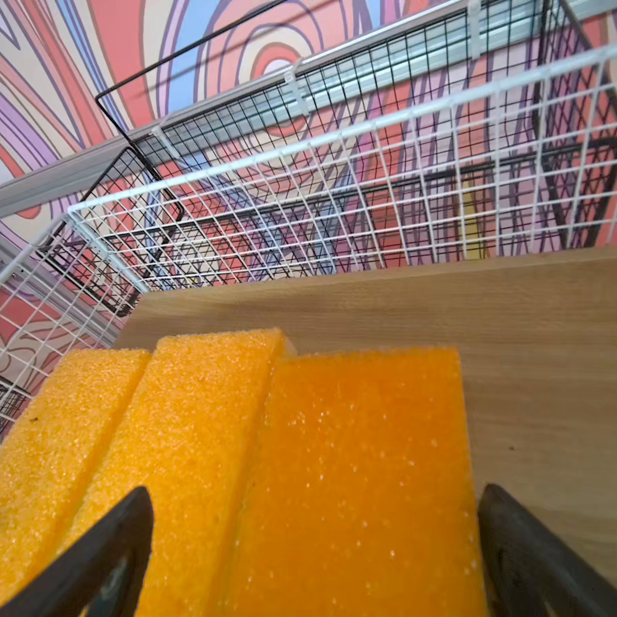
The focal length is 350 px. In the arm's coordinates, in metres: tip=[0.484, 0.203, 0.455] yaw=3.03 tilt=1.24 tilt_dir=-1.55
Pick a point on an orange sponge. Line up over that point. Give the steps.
Orange sponge: pixel (355, 536)
Spot straight below the gripper: (325, 513)
Gap right in the image ≈ 0.009 m
Gap up in the image ≈ -0.006 m
Image right, in the arm's axes = (cos(yaw), sin(yaw)) = (cos(3.03), sin(3.03)) = (-0.994, 0.111)
Image up, in the arm's axes = (-sin(yaw), cos(yaw)) = (-0.111, -0.994)
Move = gap right · image right + gap up · image up = 0.009 · (-0.994, 0.111) + (-0.006) · (-0.111, -0.994) = (-0.008, 0.007) m
New position = tip + move = (0.484, 0.203) + (-0.008, 0.007) = (0.476, 0.210) m
Distance to move = √((-0.008)² + 0.007²) = 0.011 m
Lined up already (within 0.02 m)? 0.011 < 0.02, so yes
